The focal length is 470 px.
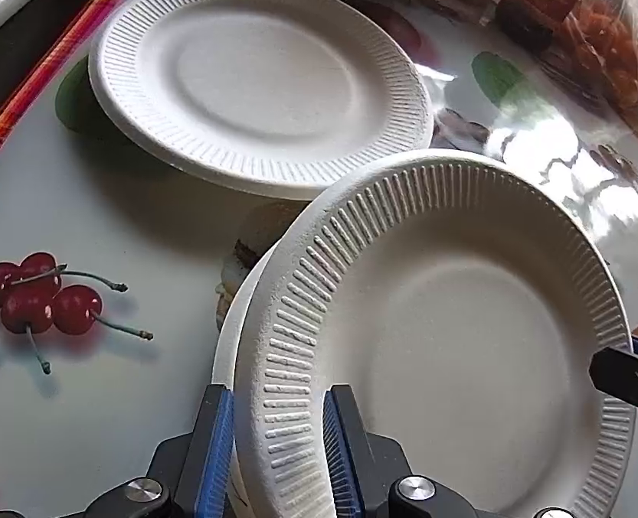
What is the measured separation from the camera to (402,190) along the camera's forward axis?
16.2 cm

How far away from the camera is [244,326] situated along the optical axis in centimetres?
13.1

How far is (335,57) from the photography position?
255 mm

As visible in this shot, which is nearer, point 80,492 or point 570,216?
point 80,492

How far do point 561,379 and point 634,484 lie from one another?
9.6 centimetres

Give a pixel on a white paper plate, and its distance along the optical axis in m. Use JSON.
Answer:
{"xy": [446, 349], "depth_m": 0.159}

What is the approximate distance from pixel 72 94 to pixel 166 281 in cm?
11.0

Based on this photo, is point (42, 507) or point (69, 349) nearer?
point (42, 507)

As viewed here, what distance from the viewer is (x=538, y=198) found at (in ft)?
0.594

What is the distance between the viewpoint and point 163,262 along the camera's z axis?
6.58 inches

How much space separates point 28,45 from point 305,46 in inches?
9.33

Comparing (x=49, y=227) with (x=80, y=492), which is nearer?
(x=80, y=492)

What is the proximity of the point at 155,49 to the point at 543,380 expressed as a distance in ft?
0.767

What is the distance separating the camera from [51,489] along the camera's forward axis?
11.6cm

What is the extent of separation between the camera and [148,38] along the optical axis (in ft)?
0.693

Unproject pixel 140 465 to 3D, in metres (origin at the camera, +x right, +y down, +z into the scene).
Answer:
(-0.055, 0.065, 0.130)

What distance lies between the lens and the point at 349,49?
259 mm

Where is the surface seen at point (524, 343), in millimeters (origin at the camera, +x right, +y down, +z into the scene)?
(82, 32, 172)
